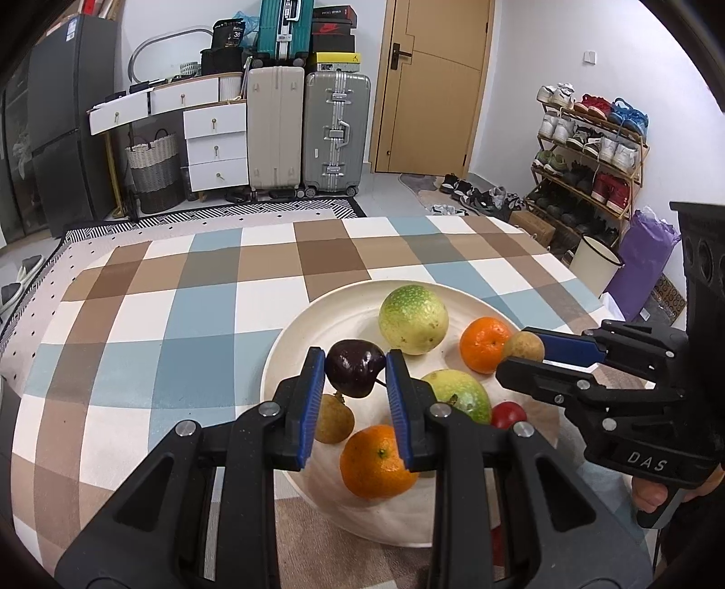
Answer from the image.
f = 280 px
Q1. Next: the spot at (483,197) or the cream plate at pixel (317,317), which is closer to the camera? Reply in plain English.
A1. The cream plate at pixel (317,317), I think.

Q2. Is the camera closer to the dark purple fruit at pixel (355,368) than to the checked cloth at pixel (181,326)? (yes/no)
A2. yes

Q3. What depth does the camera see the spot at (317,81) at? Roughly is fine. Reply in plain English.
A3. It's 1.2 metres away.

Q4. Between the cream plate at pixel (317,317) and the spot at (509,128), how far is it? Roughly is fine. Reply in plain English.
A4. I'd say 2.5 metres.

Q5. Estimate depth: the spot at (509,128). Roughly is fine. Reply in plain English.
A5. 1.8 metres.

